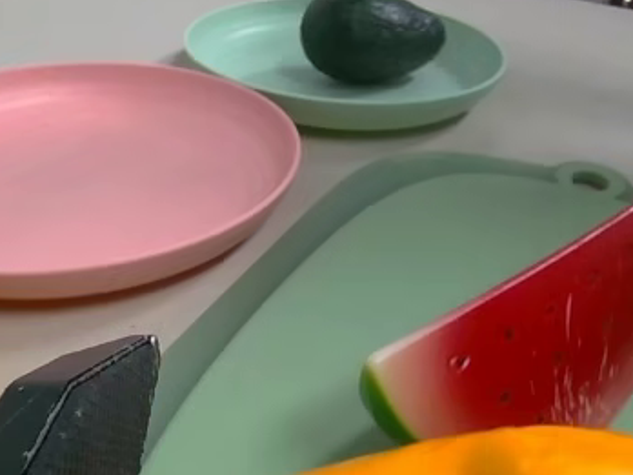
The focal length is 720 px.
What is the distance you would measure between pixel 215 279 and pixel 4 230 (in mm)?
86

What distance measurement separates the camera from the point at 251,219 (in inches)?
10.41

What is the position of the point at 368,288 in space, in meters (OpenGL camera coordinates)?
(0.019, -0.019, -0.255)

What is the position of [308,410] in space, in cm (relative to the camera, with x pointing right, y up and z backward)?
(-0.2, -5.0, -20.3)

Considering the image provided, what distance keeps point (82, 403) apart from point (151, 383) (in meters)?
0.026

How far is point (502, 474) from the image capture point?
0.120 m

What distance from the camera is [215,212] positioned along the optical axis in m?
0.295

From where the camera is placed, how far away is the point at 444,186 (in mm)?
321

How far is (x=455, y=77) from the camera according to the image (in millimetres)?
436

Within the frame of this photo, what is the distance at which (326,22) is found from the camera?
1.321ft

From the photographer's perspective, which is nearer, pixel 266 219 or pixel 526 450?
pixel 526 450

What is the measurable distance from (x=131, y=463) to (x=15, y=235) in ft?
0.694

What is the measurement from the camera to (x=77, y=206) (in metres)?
0.296

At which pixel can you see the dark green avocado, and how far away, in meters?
[373,33], 0.399 meters

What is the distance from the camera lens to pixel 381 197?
1.036 feet

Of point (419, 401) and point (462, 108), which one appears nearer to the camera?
point (419, 401)

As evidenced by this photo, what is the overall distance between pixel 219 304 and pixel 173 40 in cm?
28.3
